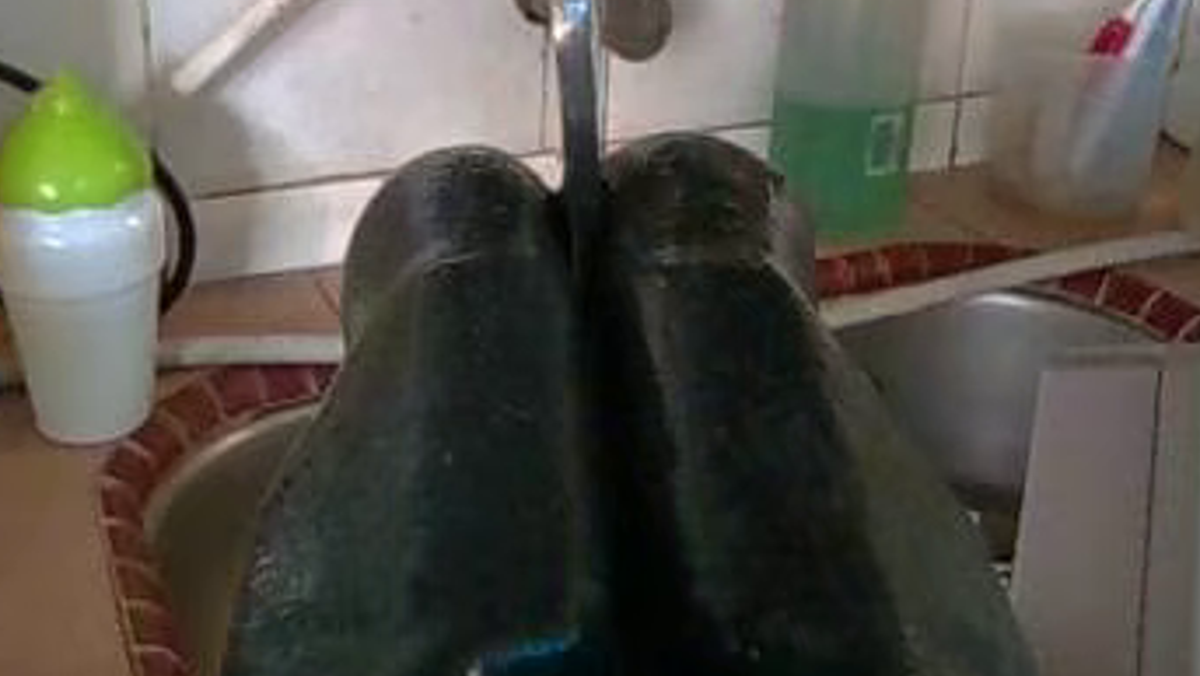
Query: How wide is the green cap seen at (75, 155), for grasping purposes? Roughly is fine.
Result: 37 mm
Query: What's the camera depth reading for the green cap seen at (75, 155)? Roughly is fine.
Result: 416 mm
